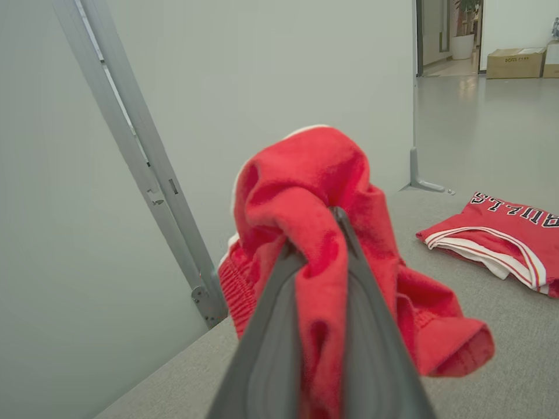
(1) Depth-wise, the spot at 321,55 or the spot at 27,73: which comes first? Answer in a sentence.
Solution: It's the spot at 27,73.
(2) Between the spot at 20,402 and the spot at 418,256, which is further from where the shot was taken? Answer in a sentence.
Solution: The spot at 20,402 sits farther back.
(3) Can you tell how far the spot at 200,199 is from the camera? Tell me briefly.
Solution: Depth: 26.6 inches.
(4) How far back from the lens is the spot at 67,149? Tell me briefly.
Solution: Roughly 20.2 inches from the viewpoint.
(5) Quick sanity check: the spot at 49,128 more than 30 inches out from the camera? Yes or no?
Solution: No
